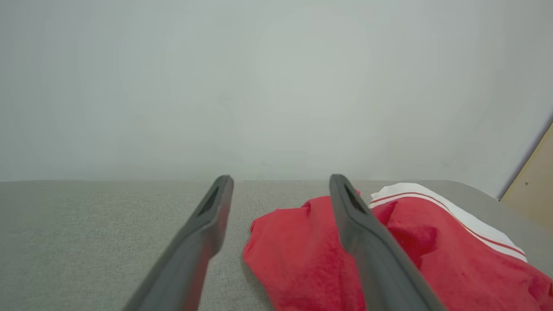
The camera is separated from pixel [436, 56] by 72 cm.
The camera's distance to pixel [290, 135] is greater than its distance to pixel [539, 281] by 48 cm.
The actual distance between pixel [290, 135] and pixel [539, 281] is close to 55 cm.
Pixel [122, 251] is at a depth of 23 cm.
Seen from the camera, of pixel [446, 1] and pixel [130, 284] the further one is pixel [446, 1].
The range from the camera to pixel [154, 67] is 52 cm.
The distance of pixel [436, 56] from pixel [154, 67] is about 77 cm.
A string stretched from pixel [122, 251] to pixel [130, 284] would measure 4 cm.
